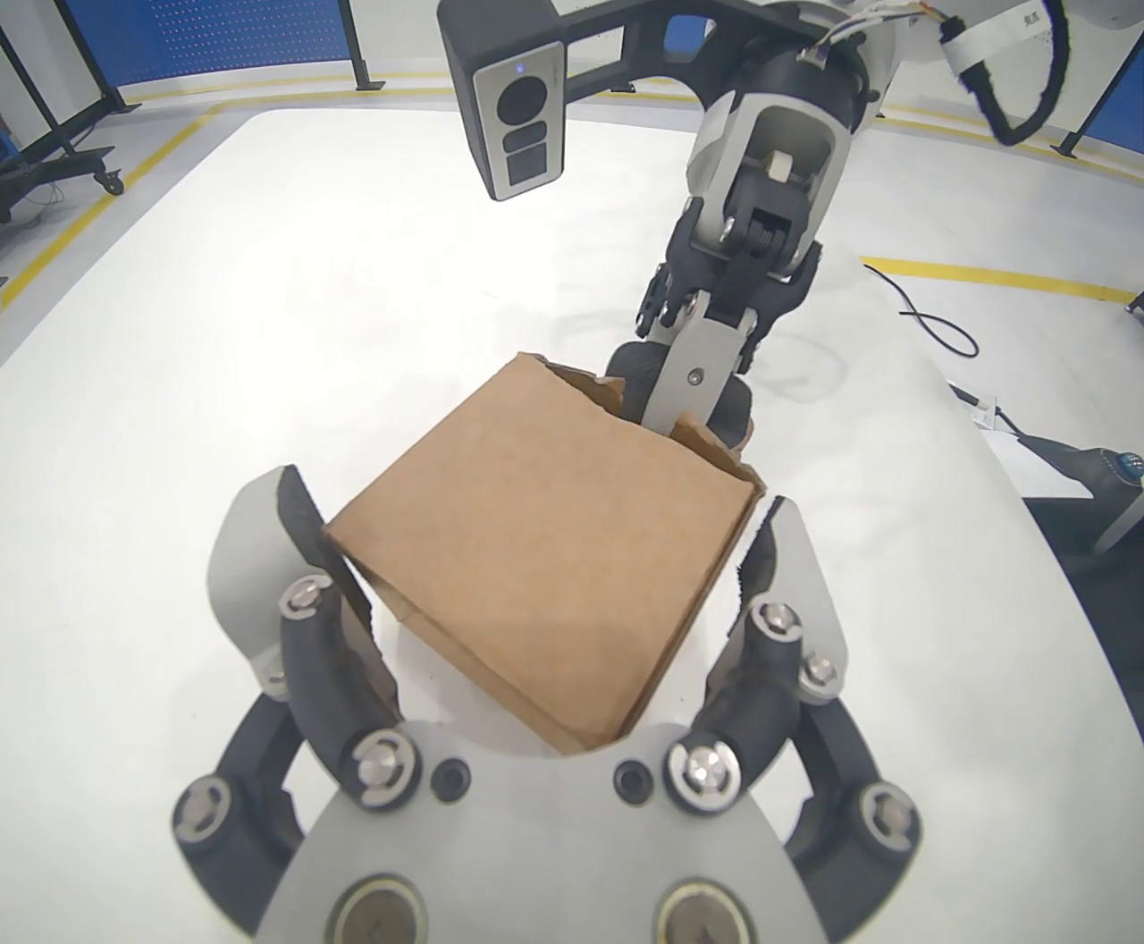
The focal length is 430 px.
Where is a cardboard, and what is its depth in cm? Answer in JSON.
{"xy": [550, 542], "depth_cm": 10.1}
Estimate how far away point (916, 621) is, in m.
0.176
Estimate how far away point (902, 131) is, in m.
2.237
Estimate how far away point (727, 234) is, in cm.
12.2
